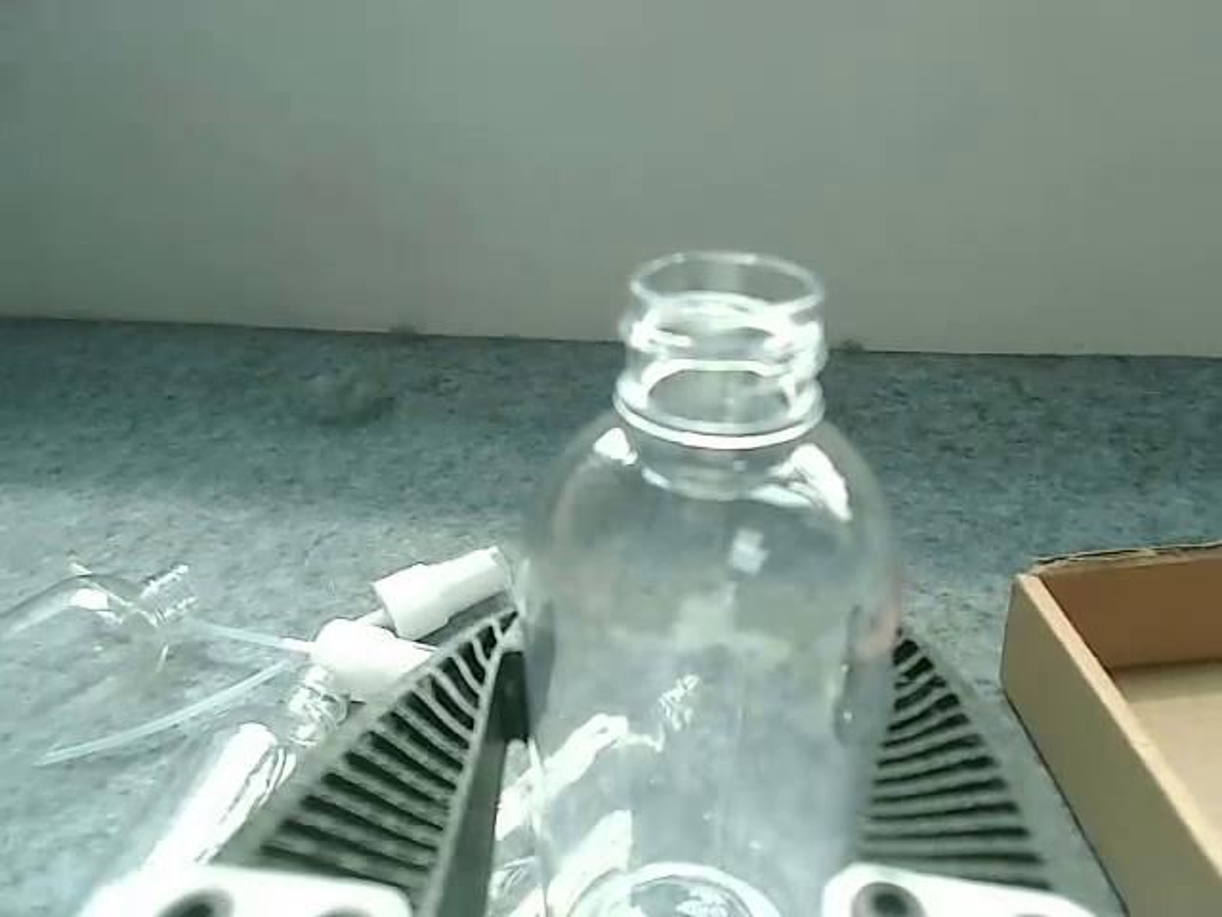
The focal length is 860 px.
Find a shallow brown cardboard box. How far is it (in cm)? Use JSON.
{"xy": [1114, 635], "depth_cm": 24.3}
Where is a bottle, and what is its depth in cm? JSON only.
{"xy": [711, 572], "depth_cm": 9.2}
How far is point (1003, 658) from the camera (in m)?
0.245
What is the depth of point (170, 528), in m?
0.348
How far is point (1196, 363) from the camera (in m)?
0.396
